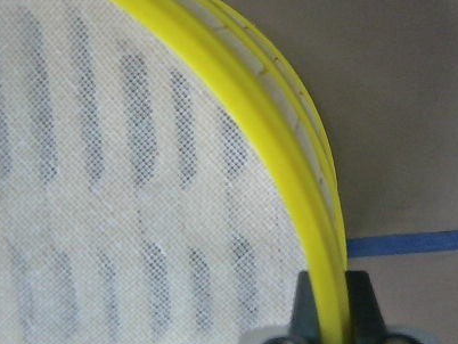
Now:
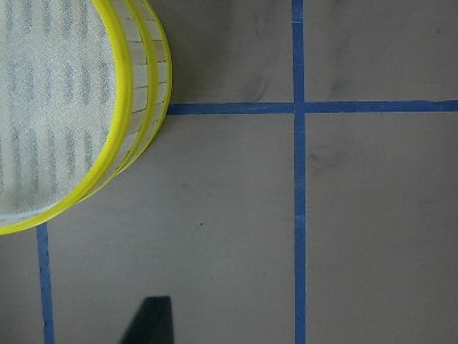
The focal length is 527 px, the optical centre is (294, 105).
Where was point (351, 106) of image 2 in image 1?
out of view
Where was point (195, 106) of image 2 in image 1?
[383, 241]
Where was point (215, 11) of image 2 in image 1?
[417, 58]
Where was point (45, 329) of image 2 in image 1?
out of view
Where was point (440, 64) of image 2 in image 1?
out of view
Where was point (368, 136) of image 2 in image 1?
out of view
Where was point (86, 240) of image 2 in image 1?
out of view
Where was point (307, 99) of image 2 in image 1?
out of view
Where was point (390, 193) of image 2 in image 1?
out of view
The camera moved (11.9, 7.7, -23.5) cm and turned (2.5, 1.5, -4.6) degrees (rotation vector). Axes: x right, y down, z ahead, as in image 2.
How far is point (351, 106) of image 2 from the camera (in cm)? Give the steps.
In image 1: out of view, so can't triangulate
Depth by eye ≈ 47.7 cm
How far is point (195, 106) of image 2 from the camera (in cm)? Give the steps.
In image 1: (383, 241)
Lens distortion: small
With the camera's turn undone = (383, 241) rotated by (-2.5, -1.5, 4.6) degrees = (358, 271)
Parallax in y = 271 − 106 = 165 px
Pixels from centre = 271 − 105 = 166 px
Depth = (focal length × move down − pixels from centre × move ahead) ÷ parallax = (527 × 7.7 − 166 × (-23.5)) ÷ 165 = (4057.9 − (-3901)) ÷ 165 = 7958.9 ÷ 165 = 48.2 cm
